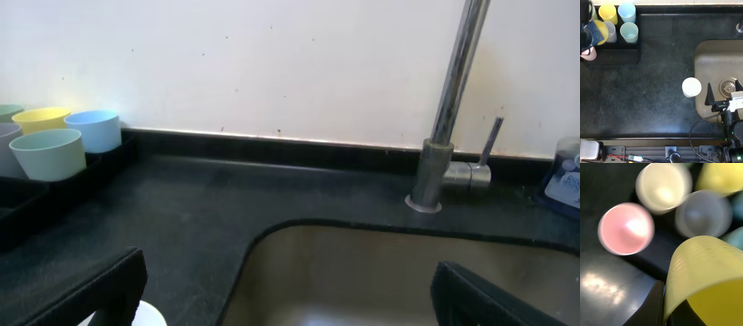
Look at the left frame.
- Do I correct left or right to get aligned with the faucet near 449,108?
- Right.
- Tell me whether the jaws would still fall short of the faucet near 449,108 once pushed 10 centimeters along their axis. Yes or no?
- yes
